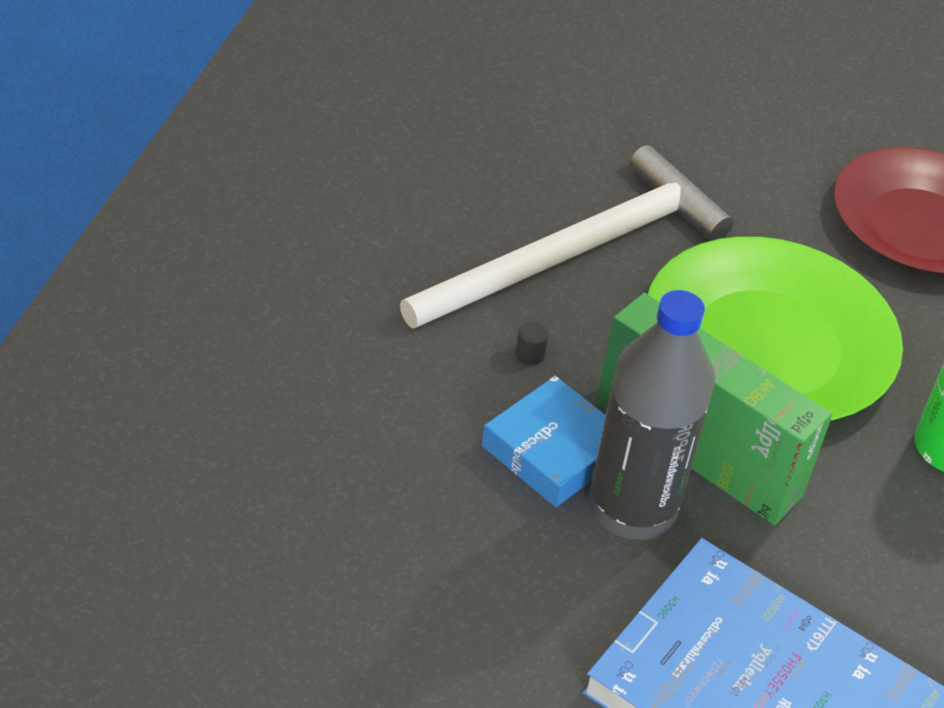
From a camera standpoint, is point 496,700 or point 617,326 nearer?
point 496,700

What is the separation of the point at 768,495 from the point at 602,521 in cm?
12.4

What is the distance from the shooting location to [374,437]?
1.30 meters

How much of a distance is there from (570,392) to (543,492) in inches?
3.46

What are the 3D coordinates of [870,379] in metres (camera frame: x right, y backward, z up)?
(0.317, -1.366, -0.020)

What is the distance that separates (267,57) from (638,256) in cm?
41.4

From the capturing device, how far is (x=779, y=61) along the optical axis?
1.67 metres

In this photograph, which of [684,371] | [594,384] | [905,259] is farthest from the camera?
[905,259]

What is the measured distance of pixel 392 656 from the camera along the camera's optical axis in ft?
3.84

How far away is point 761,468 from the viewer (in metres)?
1.25

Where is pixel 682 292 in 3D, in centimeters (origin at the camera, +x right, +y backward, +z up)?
(13.9, -113.7, 4.1)

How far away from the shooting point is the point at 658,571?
1239 millimetres

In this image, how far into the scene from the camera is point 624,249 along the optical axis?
1470mm

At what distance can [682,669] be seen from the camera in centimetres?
115.4

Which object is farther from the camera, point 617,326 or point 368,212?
point 368,212

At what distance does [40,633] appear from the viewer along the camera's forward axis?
1160mm

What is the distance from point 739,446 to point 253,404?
1.210ft
